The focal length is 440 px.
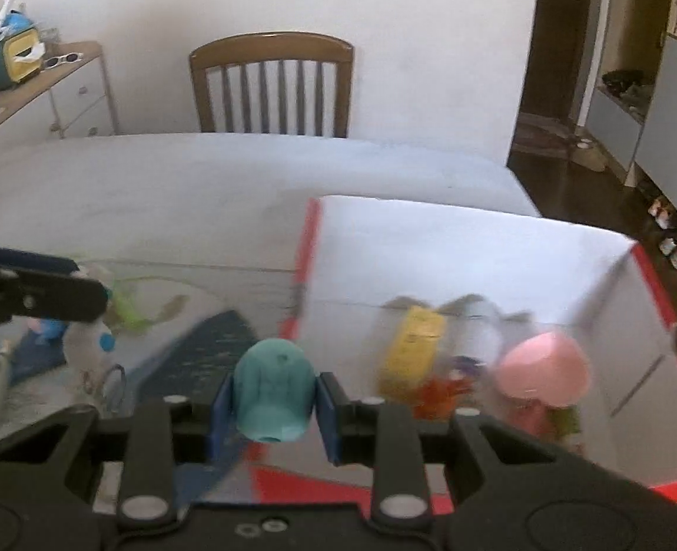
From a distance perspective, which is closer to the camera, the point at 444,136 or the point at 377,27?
the point at 377,27

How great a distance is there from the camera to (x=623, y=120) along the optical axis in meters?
2.119

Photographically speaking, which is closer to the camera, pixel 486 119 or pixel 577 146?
pixel 486 119

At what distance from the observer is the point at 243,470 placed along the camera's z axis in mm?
272

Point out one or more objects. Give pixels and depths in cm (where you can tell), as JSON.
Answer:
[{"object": "teal toy", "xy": [274, 388], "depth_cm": 12.8}, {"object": "red box", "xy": [663, 302]}]

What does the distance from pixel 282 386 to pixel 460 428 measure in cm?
6.0

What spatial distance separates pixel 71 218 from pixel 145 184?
107mm

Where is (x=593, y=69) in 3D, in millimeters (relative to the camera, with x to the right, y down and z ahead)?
(1728, -1331, 2305)

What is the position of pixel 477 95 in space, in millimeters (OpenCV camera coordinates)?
(430, -532, 1191)

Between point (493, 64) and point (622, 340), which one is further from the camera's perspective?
point (493, 64)

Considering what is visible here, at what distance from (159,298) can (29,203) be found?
310 millimetres

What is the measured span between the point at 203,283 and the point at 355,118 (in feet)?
3.286

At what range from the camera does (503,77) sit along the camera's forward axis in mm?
1147

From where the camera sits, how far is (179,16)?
1029mm

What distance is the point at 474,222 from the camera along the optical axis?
32.6 centimetres

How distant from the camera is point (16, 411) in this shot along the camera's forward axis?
27.7 centimetres

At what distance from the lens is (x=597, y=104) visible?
7.809 feet

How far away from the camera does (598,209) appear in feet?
6.531
